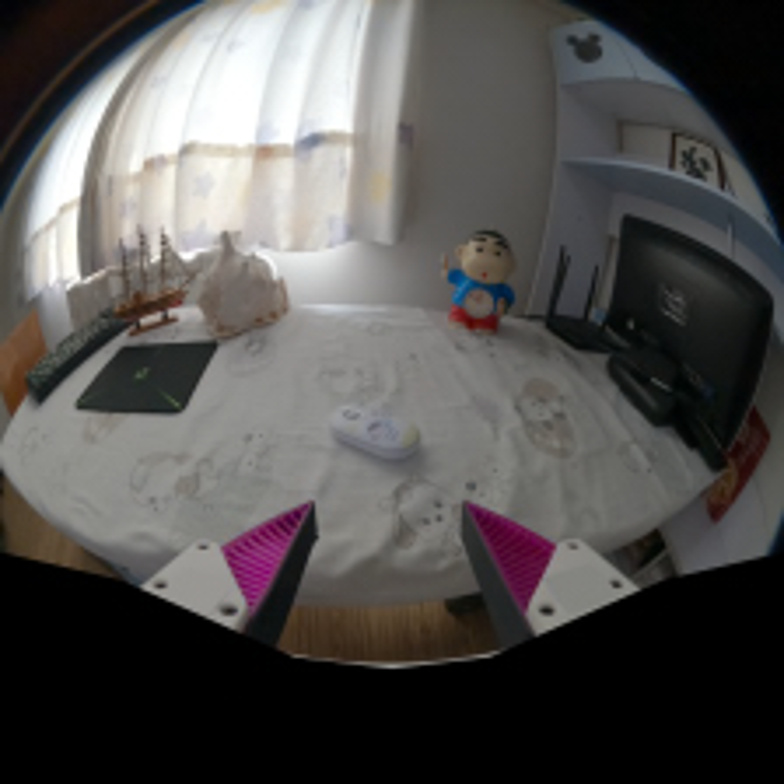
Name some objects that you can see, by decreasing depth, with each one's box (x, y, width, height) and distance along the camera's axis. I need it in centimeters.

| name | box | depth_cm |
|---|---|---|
| cartoon boy figurine | [441, 231, 73, 101] | 59.7 |
| white plastic bag | [196, 231, 94, 109] | 49.0 |
| wooden model ship | [116, 231, 76, 105] | 45.4 |
| black mouse pad | [77, 343, 140, 70] | 36.0 |
| white remote control | [329, 406, 91, 52] | 32.0 |

